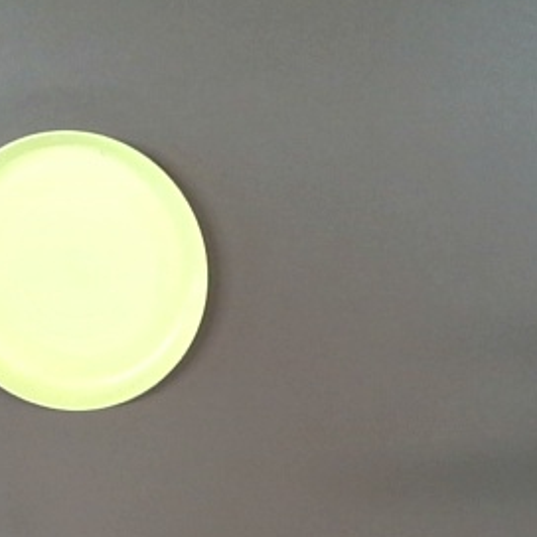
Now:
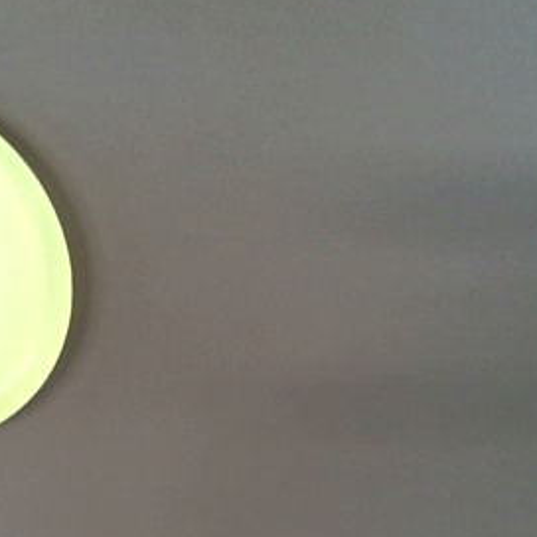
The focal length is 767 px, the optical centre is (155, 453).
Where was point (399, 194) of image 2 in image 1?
[456, 171]
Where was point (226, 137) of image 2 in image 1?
[316, 144]
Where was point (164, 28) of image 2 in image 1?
[265, 73]
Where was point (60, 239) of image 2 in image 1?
[198, 232]
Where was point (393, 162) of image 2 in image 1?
[448, 148]
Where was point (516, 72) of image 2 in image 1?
[534, 68]
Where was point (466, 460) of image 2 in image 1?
out of view
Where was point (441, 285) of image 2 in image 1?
[500, 240]
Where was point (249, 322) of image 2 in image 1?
[348, 287]
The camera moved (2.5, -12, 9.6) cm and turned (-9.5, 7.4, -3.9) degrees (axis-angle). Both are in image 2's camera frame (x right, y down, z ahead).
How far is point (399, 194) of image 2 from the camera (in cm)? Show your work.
Match in image 1: (456, 171)
Lens distortion: small
Corrected for the turn = (456, 171) rotated by (9.5, -7.4, 3.9) degrees = (388, 52)
Parallax in y = 52 - 194 = -142 px
Pixels from centre = 52 - 453 = -401 px
Depth = (focal length * move down - pixels from centre * move ahead) / parallax = (767 * (-12) - (-401) * 9.6) / (-142) = (-9204 - (-3849.6)) / (-142) = -5354.4 / (-142) = 37.7 cm
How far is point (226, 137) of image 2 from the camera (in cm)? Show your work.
Match in image 1: (316, 144)
Lens distortion: small
Corrected for the turn = (316, 144) rotated by (9.5, -7.4, 3.9) degrees = (250, 2)
Parallax in y = 2 - 137 = -135 px
Pixels from centre = 2 - 453 = -451 px
Depth = (focal length * move down - pixels from centre * move ahead) / parallax = (767 * (-12) - (-451) * 9.6) / (-135) = (-9204 - (-4329.6)) / (-135) = -4874.4 / (-135) = 36.1 cm
